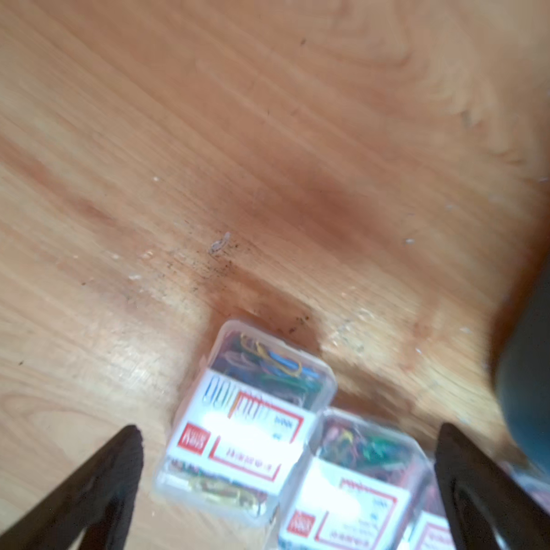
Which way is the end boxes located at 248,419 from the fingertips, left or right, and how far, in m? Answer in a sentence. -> The side-to-side move that centers the gripper on the end boxes located at 248,419 is 0.015 m to the left.
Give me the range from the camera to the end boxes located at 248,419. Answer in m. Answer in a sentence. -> Seen from the camera, the end boxes located at 248,419 lies at a depth of 0.118 m.
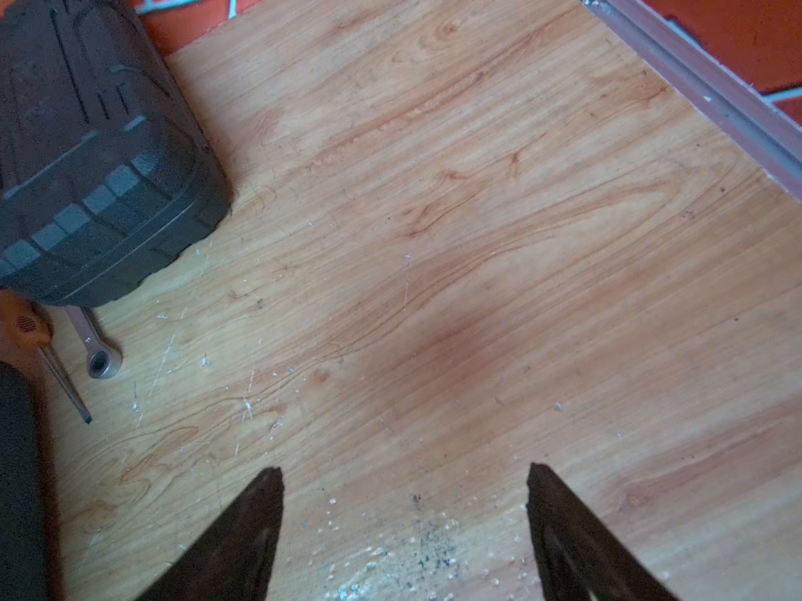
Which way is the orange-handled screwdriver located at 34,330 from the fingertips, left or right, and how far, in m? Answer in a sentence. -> The side-to-side move that centers the gripper on the orange-handled screwdriver located at 34,330 is 0.261 m to the left.
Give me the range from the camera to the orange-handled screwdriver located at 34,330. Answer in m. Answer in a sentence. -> Seen from the camera, the orange-handled screwdriver located at 34,330 lies at a depth of 0.234 m.
